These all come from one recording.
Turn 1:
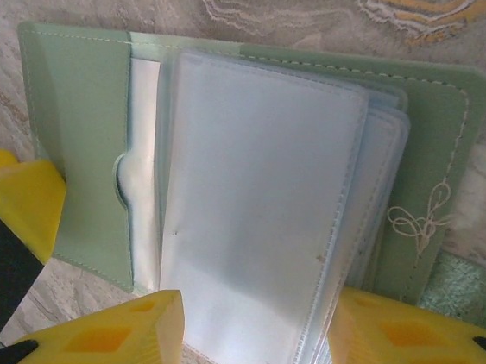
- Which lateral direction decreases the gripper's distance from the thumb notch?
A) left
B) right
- A) left
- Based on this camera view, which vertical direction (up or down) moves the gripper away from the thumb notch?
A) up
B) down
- B) down
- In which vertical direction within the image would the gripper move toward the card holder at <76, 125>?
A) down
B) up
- B) up
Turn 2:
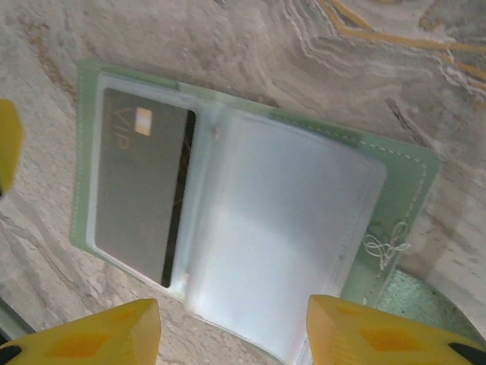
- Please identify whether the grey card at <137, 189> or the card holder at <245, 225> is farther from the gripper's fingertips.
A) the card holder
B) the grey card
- B) the grey card
